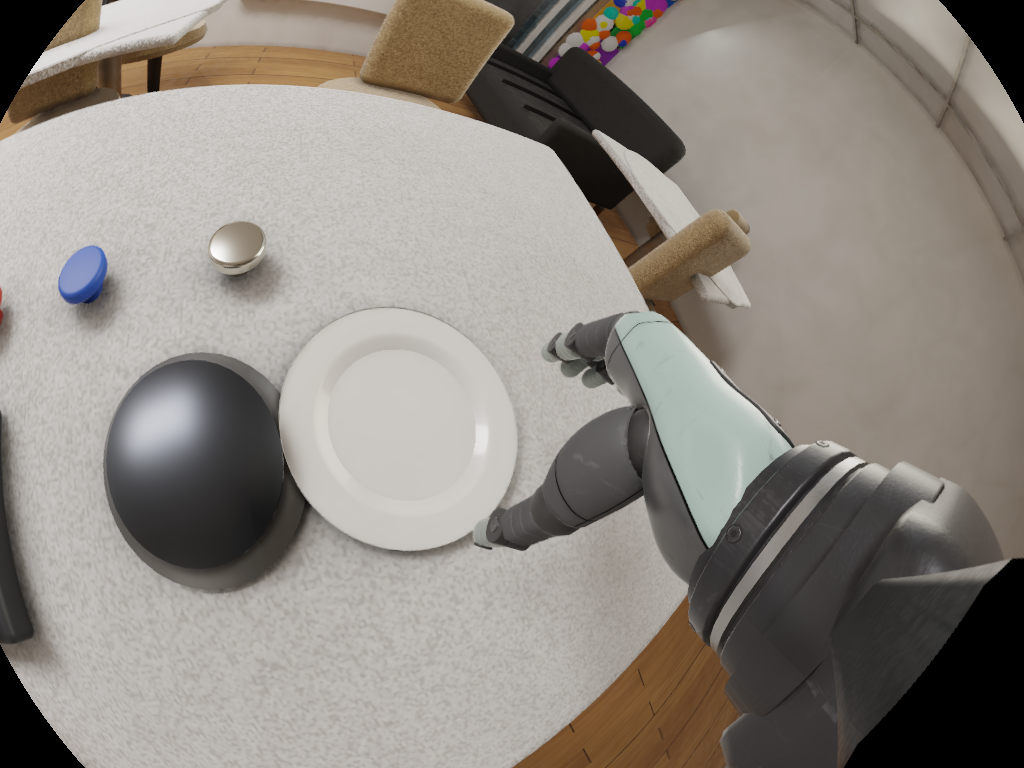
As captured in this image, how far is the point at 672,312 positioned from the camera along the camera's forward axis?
262.8 cm

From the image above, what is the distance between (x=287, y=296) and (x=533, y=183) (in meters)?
0.431

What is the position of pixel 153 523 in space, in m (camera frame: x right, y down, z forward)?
(-0.186, 0.072, 0.099)

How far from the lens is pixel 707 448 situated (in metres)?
0.070

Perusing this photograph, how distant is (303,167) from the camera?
0.862 feet

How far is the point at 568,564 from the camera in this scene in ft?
0.895

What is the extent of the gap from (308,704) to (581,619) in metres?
0.233

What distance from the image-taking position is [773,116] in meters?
1.536

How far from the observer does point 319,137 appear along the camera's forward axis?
28.7 cm

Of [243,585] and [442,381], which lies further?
[442,381]

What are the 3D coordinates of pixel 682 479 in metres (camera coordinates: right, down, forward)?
(0.039, 0.022, 0.071)

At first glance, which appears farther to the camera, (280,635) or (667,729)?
(667,729)

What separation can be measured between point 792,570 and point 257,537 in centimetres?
21.4

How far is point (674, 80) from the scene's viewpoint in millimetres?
2018

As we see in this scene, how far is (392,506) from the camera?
206 mm

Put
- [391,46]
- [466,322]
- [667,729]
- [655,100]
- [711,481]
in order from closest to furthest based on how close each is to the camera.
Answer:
[711,481] → [466,322] → [391,46] → [667,729] → [655,100]

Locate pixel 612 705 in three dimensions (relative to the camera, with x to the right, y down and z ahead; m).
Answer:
(0.437, 1.397, 0.998)

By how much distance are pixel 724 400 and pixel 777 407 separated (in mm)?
2812

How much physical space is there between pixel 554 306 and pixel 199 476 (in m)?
0.370

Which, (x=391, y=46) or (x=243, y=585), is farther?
(x=391, y=46)

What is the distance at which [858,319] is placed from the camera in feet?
4.906

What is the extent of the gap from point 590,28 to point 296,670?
4.007m

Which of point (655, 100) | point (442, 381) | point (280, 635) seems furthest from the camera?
point (655, 100)
